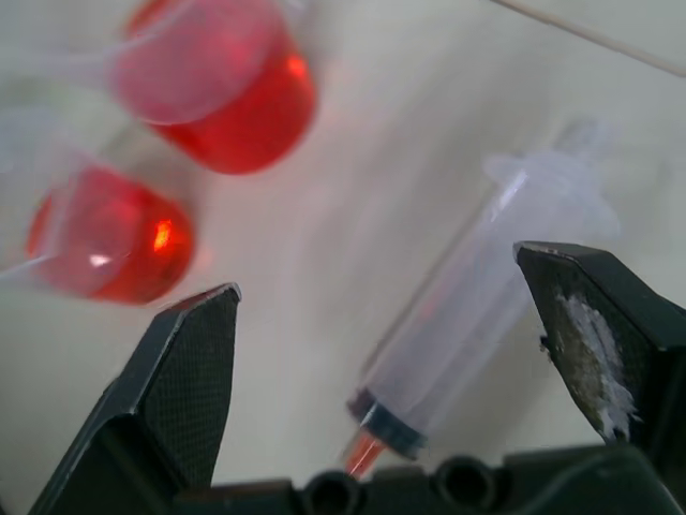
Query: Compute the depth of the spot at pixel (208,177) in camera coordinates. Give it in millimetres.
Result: Around 220 millimetres
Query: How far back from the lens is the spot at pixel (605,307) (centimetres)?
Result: Around 6.7 centimetres
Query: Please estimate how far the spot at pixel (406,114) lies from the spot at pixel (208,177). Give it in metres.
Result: Around 0.105 metres
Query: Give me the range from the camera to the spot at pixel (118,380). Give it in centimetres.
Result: Around 6.5 centimetres
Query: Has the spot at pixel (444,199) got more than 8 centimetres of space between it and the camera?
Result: Yes
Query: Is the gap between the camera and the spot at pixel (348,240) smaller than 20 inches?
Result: Yes
